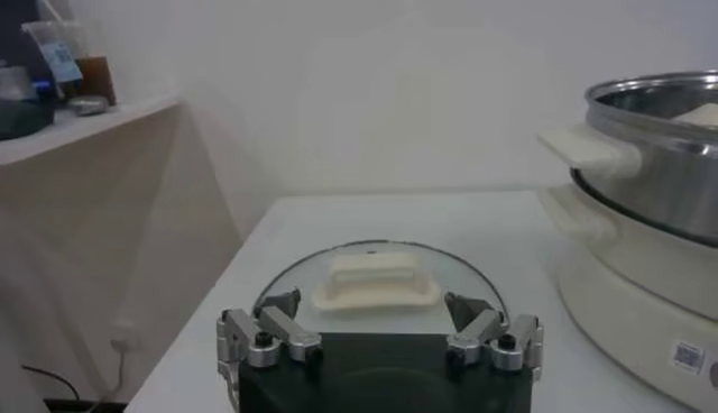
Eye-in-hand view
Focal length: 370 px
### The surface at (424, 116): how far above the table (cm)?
13.6 centimeters

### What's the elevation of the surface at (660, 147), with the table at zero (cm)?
20.7 centimeters

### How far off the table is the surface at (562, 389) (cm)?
0.0 centimeters

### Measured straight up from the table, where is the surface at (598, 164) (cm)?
19.1 centimeters

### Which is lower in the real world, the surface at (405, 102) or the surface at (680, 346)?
the surface at (680, 346)

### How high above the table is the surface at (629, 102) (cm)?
20.0 centimeters

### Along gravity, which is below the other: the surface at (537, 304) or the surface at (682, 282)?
the surface at (537, 304)

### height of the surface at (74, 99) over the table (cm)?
23.2 centimeters

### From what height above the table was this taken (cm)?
30.4 centimeters

